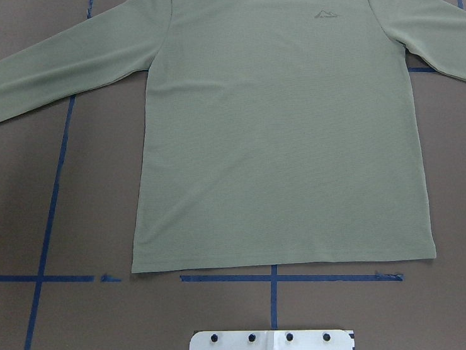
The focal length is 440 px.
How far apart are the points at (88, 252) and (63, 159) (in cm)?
18.4
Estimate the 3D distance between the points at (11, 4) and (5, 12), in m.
0.02
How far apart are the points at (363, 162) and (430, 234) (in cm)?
17.3
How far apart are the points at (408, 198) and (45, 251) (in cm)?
64.7
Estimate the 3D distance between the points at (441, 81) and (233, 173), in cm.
45.5
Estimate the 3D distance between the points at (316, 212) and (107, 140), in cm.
41.9
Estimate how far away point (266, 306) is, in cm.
73.9
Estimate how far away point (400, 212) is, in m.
0.80
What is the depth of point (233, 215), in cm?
79.4
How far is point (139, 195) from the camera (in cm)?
80.2
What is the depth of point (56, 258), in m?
0.76
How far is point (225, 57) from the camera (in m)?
0.90
